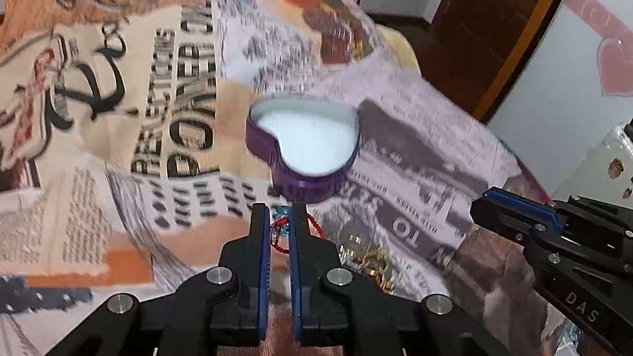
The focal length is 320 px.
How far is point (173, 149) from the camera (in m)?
0.247
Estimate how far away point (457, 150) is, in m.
0.320
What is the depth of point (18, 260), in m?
0.125
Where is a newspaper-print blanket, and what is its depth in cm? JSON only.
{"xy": [104, 171], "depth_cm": 19.2}
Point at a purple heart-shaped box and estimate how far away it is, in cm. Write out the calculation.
Location: (307, 139)
Opposite edges: (247, 146), (357, 152)
Span in the image = sqrt((357 - 247)^2 + (152 - 146)^2) = 110 px
Physical span ≈ 9.3 cm
Distance = focal length * physical span / span in the image = 320 * 9.3 / 110 = 27.1 cm
